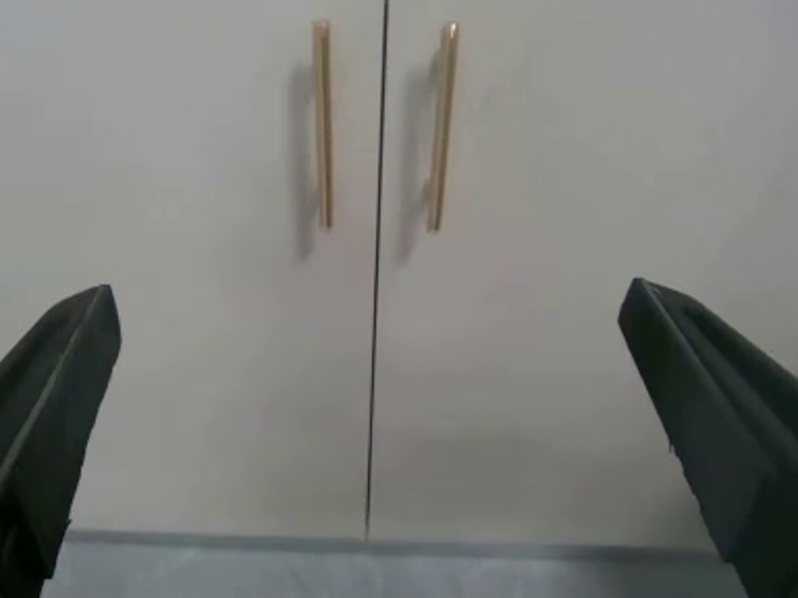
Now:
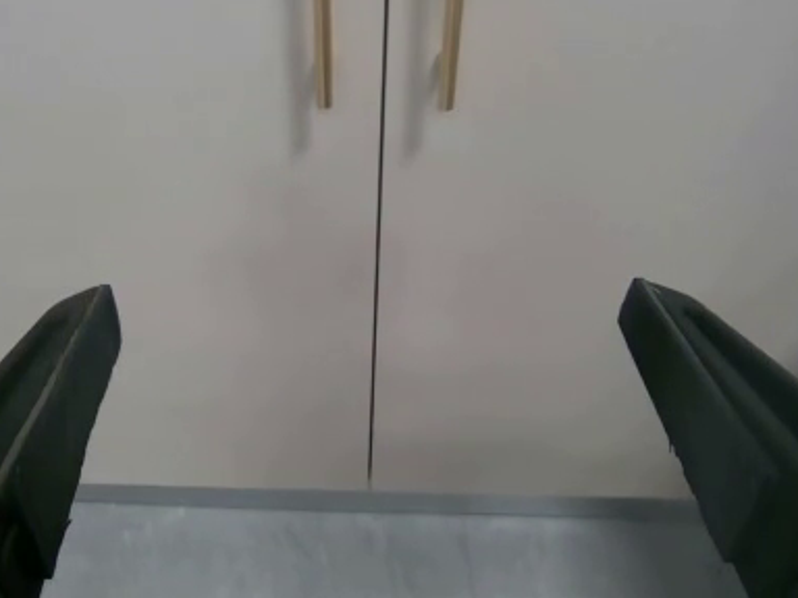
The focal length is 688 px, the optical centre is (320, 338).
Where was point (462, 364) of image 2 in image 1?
[452, 432]
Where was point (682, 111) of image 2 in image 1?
[646, 226]
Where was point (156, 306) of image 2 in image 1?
[172, 382]
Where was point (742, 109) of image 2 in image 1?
[700, 224]
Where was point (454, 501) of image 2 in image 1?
[446, 545]
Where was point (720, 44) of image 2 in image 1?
[678, 173]
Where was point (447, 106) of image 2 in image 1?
[435, 227]
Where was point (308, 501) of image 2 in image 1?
[310, 544]
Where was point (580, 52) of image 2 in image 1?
[554, 179]
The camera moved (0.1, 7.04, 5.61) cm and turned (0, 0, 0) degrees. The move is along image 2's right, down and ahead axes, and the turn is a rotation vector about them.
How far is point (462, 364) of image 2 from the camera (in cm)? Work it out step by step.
Match in image 1: (452, 432)
Lens distortion: small
With the camera's turn undone = (452, 432) rotated by (0, 0, 0) degrees = (452, 432)
Parallax in y = 432 - 364 = 68 px
Pixels from centre = 432 - 338 = 94 px
Depth = (focal length * move down - pixels from centre * move ahead) / parallax = (688 * 7.04 - 94 * 5.61) / 68 = (4843.52 - 527.34) / 68 = 4316.18 / 68 = 63.5 cm
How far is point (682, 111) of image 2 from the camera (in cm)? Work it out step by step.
Match in image 1: (646, 226)
Lens distortion: small
With the camera's turn undone = (646, 226) rotated by (0, 0, 0) degrees = (646, 226)
Parallax in y = 226 - 111 = 115 px
Pixels from centre = 226 - 338 = -112 px
Depth = (focal length * move down - pixels from centre * move ahead) / parallax = (688 * 7.04 - (-112) * 5.61) / 115 = (4843.52 - (-628.32)) / 115 = 5471.84 / 115 = 47.6 cm
